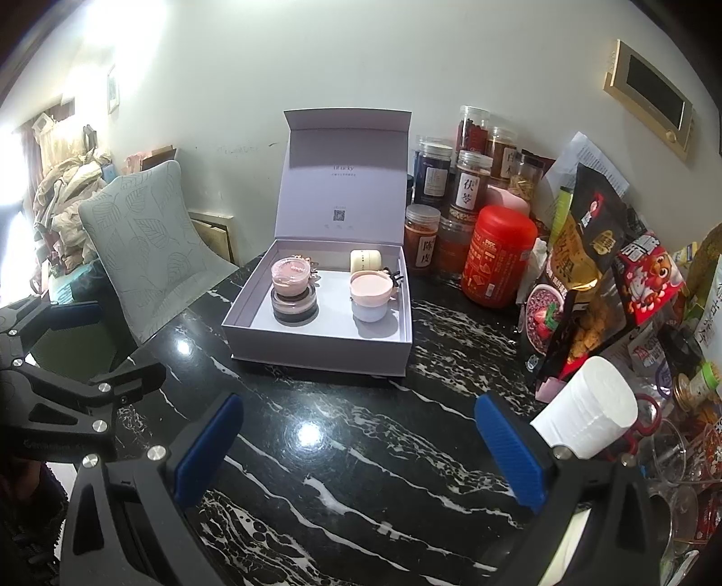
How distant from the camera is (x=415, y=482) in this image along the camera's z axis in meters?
0.23

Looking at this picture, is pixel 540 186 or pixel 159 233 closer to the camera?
pixel 540 186

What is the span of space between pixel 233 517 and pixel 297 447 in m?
0.10

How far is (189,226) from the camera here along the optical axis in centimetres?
87.1

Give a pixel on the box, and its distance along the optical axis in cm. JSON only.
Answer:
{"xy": [316, 345], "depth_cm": 30.4}

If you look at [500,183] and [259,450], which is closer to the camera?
[259,450]

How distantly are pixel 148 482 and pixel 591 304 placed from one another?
41.6cm

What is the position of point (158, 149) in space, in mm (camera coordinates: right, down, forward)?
(-946, -765, 881)

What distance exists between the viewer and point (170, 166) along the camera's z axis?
29.40 inches

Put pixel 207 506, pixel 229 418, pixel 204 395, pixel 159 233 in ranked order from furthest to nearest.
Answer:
pixel 159 233 > pixel 204 395 > pixel 207 506 > pixel 229 418

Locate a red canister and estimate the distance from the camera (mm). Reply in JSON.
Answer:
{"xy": [496, 257], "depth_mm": 371}

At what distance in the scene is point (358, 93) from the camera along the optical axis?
18.76 inches

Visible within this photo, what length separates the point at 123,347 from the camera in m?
0.71

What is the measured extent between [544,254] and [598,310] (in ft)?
0.64

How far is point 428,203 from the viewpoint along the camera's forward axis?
0.46m

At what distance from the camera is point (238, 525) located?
7.20 inches

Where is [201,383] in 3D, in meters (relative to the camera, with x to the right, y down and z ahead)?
(-0.199, 0.090, 0.301)

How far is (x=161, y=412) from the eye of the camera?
10.26 inches

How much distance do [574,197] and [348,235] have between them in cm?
38.5
